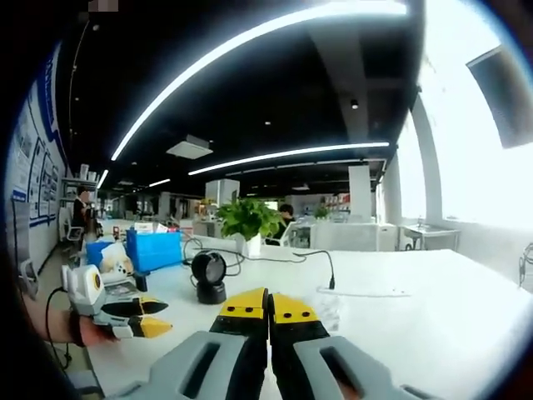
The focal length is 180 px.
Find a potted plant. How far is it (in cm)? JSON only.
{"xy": [248, 220], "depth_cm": 88.4}
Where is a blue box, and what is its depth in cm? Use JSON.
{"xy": [152, 252], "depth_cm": 54.6}
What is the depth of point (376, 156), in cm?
434.4
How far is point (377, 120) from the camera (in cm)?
266.9
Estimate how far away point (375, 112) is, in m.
2.464
